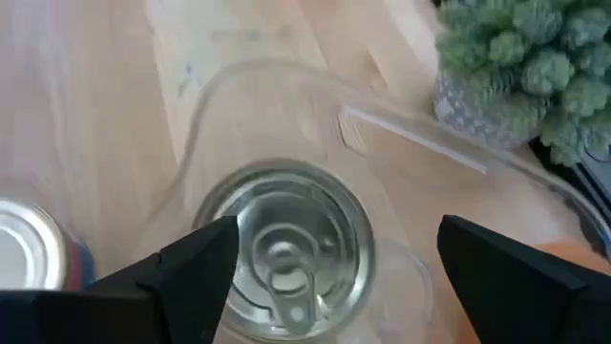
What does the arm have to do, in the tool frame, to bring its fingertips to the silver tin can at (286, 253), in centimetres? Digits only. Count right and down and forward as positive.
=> [-2.3, 5.7, 6.7]
